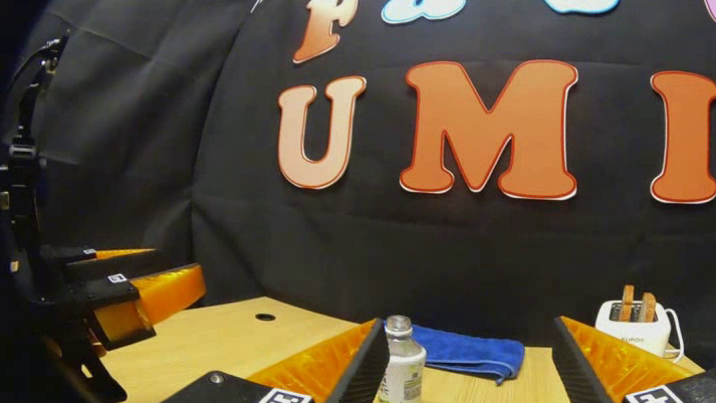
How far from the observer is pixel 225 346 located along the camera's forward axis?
0.58 m

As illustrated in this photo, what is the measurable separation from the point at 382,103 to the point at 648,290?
0.73 m

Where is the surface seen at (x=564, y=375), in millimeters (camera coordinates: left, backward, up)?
(-78, -96, -88)

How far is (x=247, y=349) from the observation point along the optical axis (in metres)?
0.59

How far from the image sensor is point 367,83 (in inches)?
28.56

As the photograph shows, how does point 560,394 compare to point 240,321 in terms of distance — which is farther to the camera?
point 240,321

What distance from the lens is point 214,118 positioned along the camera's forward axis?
1029 millimetres

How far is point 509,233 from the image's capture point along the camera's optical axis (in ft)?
1.78

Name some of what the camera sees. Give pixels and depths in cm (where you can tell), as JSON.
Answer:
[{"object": "blue cloth", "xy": [466, 352], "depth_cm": 53.3}, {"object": "water bottle", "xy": [402, 381]}, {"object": "toaster", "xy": [636, 329], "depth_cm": 28.1}]

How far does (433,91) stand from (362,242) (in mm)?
406

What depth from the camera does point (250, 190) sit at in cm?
91.8

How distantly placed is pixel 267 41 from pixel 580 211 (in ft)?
3.62

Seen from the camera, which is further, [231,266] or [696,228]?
[231,266]

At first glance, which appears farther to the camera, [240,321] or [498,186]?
[240,321]

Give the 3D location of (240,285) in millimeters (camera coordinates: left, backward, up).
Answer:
(392, -942, -295)

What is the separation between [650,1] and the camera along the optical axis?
34.7 centimetres

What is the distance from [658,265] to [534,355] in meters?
0.33

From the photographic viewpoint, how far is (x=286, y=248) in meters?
0.85
